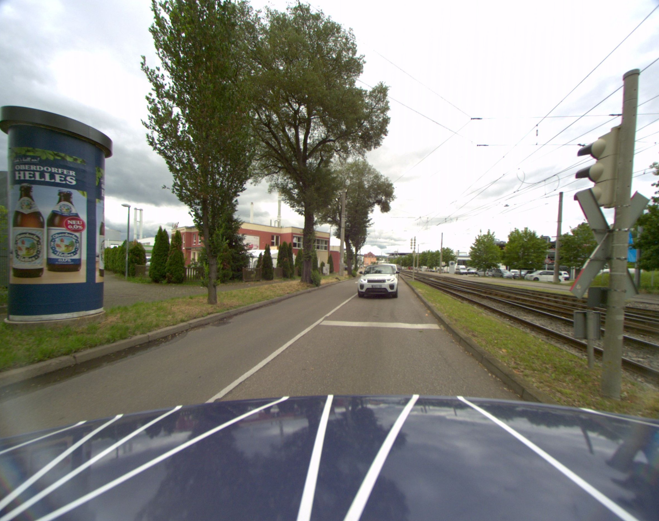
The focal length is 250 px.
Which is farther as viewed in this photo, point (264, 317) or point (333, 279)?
point (333, 279)

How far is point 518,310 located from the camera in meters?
10.3

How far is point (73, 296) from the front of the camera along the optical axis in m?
5.11

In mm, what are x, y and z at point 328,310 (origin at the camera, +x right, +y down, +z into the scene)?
(-28, 1893, 9579)

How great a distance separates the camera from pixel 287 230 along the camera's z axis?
1544 inches

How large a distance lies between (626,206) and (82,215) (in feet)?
28.1

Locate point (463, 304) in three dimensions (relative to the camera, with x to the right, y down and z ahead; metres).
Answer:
(5.64, 1.85, 10.51)

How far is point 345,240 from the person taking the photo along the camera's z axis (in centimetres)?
3374

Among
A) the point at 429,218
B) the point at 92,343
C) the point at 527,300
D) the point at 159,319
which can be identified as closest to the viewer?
the point at 92,343

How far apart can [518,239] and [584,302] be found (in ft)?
148

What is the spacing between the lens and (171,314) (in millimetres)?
7280

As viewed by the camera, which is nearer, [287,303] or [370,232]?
[287,303]

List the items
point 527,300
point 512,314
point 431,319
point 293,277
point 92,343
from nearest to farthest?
point 92,343, point 431,319, point 512,314, point 527,300, point 293,277

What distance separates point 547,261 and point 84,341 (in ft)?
136

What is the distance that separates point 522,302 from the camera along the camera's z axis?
42.5 feet

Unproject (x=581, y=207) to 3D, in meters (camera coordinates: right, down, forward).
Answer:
(2.60, -0.54, 2.60)

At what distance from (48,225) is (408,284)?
813 inches

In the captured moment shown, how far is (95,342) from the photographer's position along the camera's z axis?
4.86 m

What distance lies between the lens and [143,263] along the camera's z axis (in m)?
17.4

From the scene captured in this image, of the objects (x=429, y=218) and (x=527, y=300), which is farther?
(x=429, y=218)

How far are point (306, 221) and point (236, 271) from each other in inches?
256

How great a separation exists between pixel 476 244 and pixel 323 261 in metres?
33.5

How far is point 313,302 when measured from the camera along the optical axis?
458 inches
